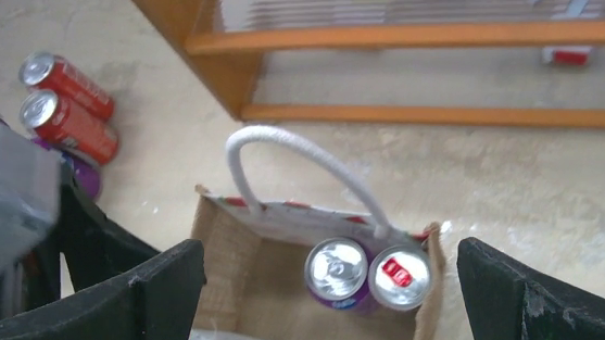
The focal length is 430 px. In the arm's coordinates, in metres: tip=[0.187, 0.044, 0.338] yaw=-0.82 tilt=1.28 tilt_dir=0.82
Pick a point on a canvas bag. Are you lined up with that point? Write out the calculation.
Canvas bag: at (259, 320)
Going straight down, the gripper lands at: (402, 328)
Offset right in the image ≈ -0.160 m
Offset up in the image ≈ 0.011 m
Image right, in the arm's axes = (cos(yaw), sin(yaw)) = (cos(-0.82), sin(-0.82)) = (0.682, -0.731)
Image up, in the arm's axes = (-sin(yaw), cos(yaw)) = (0.731, 0.682)
Move = offset right × image right + offset up × image up = -0.160 × (0.682, -0.731) + 0.011 × (0.731, 0.682) = (-0.101, 0.124) m
Goal = tip + move = (0.187, 0.044) + (-0.101, 0.124) = (0.086, 0.168) m
Length of the move = √((-0.101)² + 0.124²) = 0.160 m
Lined up (within 0.02 m)? 0.160 ≥ 0.02, so no
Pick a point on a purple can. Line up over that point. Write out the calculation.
Purple can: at (337, 266)
Going straight down, the gripper lands at: (402, 328)
Offset right in the image ≈ -0.045 m
Offset up in the image ≈ 0.043 m
Image right, in the arm's axes = (cos(yaw), sin(yaw)) = (cos(-0.82), sin(-0.82)) = (0.682, -0.731)
Image up, in the arm's axes = (-sin(yaw), cos(yaw)) = (0.731, 0.682)
Move = offset right × image right + offset up × image up = -0.045 × (0.682, -0.731) + 0.043 × (0.731, 0.682) = (0.001, 0.062) m
Goal = tip + move = (0.187, 0.044) + (0.001, 0.062) = (0.188, 0.106) m
Length of the move = √(0.001² + 0.062²) = 0.062 m
Already lined up (within 0.02 m)? 0.062 ≥ 0.02, so no
